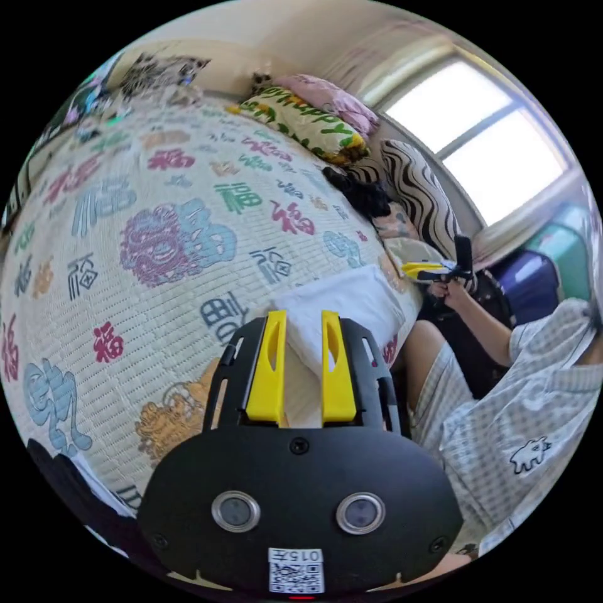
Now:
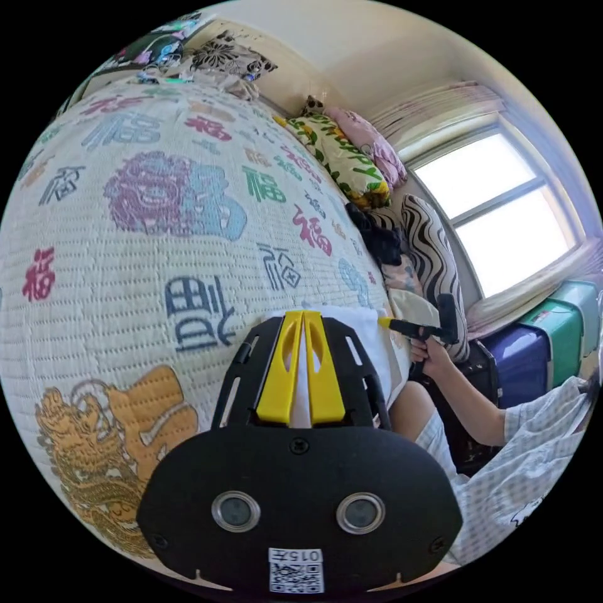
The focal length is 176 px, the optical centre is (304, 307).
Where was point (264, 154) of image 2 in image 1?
[230, 161]
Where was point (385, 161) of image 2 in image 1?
[351, 113]
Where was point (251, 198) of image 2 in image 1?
[232, 215]
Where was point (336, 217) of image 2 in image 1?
[315, 190]
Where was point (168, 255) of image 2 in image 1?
[193, 290]
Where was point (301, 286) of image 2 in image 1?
[292, 272]
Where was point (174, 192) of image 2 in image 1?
[174, 242]
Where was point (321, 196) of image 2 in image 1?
[294, 176]
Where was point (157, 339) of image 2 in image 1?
[207, 344]
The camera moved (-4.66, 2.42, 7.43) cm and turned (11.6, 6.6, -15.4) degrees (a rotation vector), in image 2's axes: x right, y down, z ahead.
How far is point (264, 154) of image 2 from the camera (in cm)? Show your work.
Match in image 1: (230, 161)
Lens distortion: too large to triangulate
Depth: about 36.5 cm
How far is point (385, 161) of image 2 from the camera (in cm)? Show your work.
Match in image 1: (351, 113)
Lens distortion: too large to triangulate
Depth: about 91.4 cm
